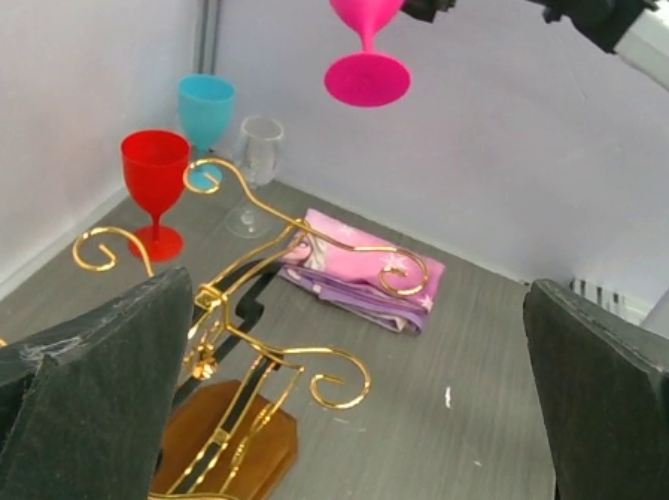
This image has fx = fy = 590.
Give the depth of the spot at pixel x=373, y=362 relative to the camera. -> It's about 782 mm away.
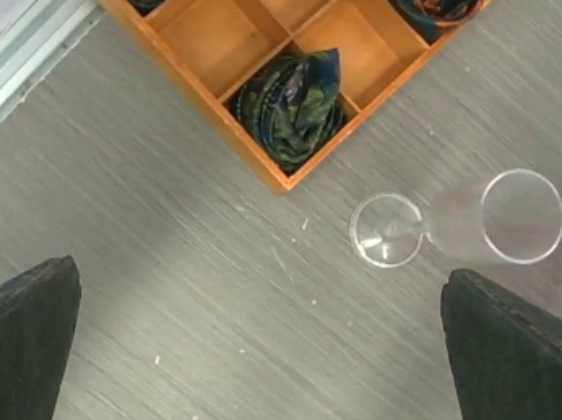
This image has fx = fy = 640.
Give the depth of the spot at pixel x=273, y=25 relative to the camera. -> It's about 523 mm away.
